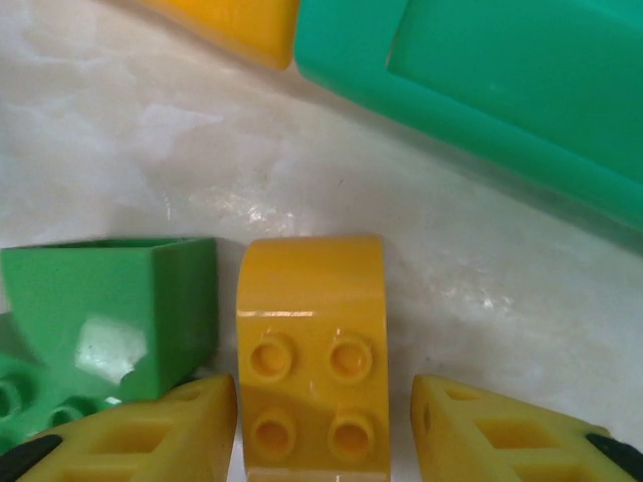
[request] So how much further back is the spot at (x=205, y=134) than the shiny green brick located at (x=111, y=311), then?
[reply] 27 mm
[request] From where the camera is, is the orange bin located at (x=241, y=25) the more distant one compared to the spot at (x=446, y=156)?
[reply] no
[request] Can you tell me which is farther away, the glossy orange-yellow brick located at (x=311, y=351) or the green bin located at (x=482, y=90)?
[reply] the glossy orange-yellow brick
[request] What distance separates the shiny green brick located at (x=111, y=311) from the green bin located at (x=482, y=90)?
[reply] 75 mm
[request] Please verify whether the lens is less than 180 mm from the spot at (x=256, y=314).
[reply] yes
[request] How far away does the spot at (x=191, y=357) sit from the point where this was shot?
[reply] 90 mm
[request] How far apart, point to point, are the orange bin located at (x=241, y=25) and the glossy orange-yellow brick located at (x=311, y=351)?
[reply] 61 mm
